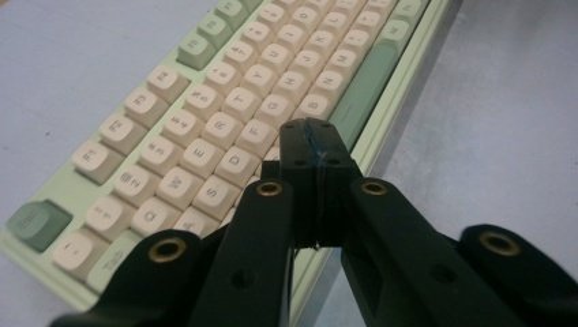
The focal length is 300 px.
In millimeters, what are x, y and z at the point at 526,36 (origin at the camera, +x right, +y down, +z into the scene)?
(166, -90, 206)

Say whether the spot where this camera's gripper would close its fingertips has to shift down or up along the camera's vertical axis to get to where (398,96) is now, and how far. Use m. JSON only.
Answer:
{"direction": "up", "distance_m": 0.034}

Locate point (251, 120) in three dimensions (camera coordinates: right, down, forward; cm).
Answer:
(-2.0, -2.3, 15.7)

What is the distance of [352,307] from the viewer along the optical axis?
13.8 cm

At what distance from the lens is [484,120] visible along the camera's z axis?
0.18 metres

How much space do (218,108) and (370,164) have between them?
87 millimetres

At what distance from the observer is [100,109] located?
0.21 m

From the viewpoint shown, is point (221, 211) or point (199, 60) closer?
point (221, 211)

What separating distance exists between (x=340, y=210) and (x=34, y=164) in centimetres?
21.3

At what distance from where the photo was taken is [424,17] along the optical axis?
7.61 inches

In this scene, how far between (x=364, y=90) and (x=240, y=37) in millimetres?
86

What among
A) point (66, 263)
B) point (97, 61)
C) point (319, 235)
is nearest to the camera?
point (319, 235)

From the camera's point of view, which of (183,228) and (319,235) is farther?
(183,228)

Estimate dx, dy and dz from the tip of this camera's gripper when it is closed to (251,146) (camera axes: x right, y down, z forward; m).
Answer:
(-0.024, -0.004, 0.042)

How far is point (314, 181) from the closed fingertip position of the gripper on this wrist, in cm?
2.5

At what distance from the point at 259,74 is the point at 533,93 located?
17.0 centimetres

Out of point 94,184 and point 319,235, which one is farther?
point 94,184

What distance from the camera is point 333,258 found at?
5.89 inches

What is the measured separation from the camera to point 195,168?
5.76 inches

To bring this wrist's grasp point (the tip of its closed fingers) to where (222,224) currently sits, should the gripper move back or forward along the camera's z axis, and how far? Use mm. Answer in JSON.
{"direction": "forward", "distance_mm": 26}

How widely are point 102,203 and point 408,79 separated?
0.17 metres

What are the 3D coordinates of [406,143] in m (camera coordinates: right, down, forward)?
(0.070, -0.012, 0.175)

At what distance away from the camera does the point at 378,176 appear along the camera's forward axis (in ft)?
0.55

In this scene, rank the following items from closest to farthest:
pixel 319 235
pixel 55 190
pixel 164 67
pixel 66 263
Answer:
1. pixel 319 235
2. pixel 66 263
3. pixel 55 190
4. pixel 164 67

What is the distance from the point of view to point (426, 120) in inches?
7.16

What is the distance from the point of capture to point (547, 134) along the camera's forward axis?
0.17 meters

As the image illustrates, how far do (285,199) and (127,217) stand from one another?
0.10 meters
